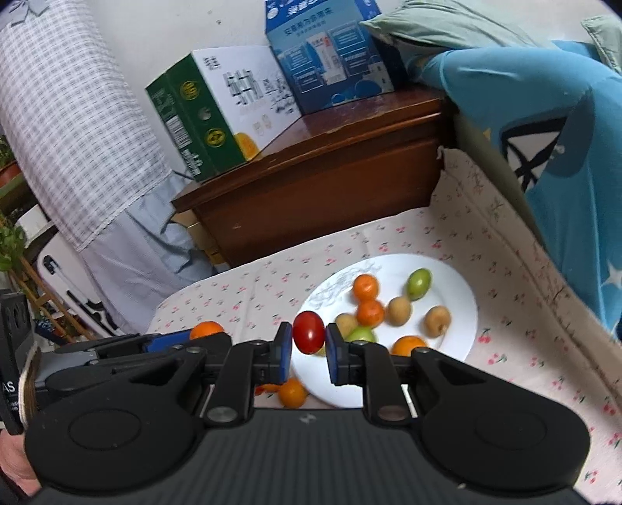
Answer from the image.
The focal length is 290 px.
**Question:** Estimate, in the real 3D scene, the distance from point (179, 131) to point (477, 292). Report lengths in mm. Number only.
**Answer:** 477

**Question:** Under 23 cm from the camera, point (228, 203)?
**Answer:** No

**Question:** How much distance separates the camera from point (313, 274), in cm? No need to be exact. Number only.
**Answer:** 42

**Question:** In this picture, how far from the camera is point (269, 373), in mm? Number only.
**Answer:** 96

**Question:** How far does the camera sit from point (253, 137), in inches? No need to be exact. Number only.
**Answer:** 17

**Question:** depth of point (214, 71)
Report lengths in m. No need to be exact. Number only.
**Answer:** 0.35

